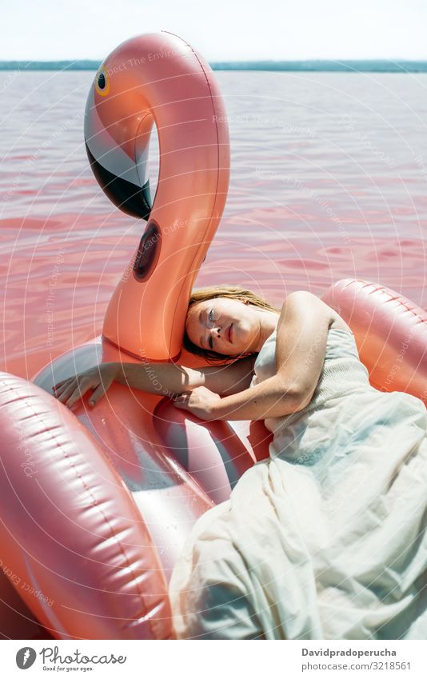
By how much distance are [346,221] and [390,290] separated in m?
2.64

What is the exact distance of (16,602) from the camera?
5.30ft

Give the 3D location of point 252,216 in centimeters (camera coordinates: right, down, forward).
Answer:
(25, -80, 464)

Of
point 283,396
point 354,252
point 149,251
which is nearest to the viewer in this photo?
point 283,396

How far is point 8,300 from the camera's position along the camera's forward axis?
3164mm

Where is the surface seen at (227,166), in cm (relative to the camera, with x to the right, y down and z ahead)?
(3, -42, 175)

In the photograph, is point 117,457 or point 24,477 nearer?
point 24,477

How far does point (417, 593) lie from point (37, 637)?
810mm

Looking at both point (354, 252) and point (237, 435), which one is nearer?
point (237, 435)

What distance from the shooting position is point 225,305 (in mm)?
1758

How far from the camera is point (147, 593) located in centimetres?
119

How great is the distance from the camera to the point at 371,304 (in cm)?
199

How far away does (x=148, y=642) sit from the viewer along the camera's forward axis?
1.18m

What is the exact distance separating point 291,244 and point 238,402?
2582 mm

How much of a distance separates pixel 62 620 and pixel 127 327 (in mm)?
799

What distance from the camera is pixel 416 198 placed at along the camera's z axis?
5.27 m

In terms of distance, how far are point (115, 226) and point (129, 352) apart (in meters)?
2.71

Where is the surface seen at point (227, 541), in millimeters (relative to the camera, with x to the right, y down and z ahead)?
(25, 361, 1275)

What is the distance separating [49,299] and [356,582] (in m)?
2.25

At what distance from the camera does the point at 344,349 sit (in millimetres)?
1647

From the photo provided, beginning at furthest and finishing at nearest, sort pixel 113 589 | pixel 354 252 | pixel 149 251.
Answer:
1. pixel 354 252
2. pixel 149 251
3. pixel 113 589

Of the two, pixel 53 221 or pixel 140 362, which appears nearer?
pixel 140 362

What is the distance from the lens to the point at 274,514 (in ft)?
4.39
